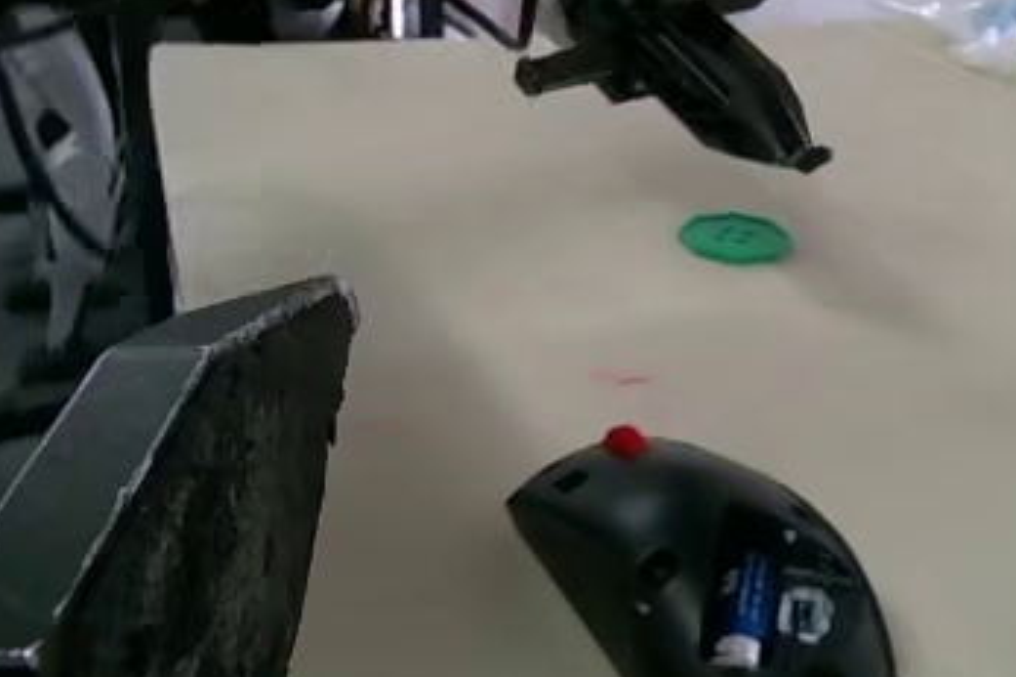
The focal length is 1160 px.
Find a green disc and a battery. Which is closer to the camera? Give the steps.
Green disc: pixel (736, 238), depth ≈ 49.0 cm
Battery: pixel (727, 625), depth ≈ 24.7 cm
Compare the depths: 24.7 < 49.0
Answer: battery
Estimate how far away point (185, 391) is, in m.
0.069
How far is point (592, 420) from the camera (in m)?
0.362
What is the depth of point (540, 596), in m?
0.285
